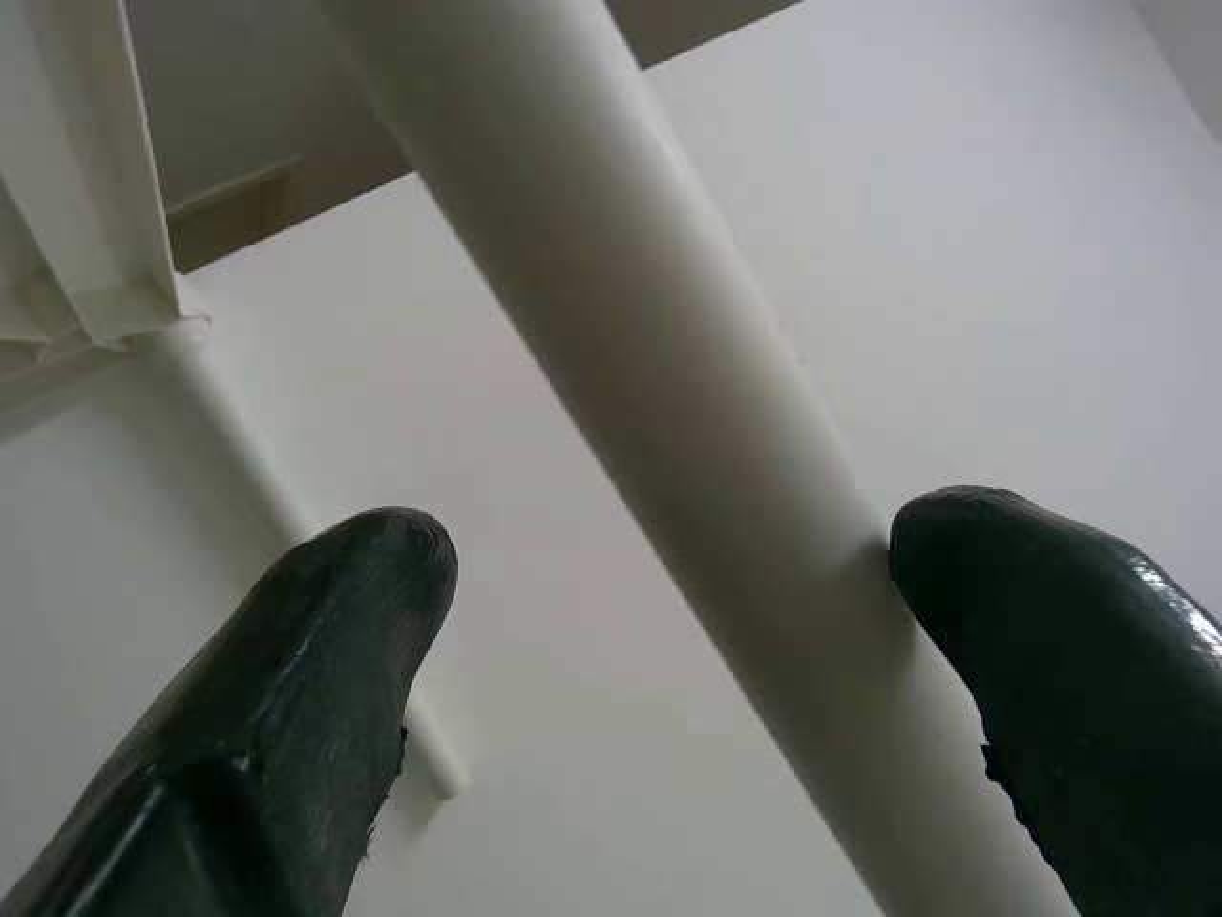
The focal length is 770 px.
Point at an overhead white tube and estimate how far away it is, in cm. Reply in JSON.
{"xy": [524, 115], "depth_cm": 7.5}
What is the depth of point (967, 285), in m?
0.780
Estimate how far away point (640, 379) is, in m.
0.082
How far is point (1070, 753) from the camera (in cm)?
6.9
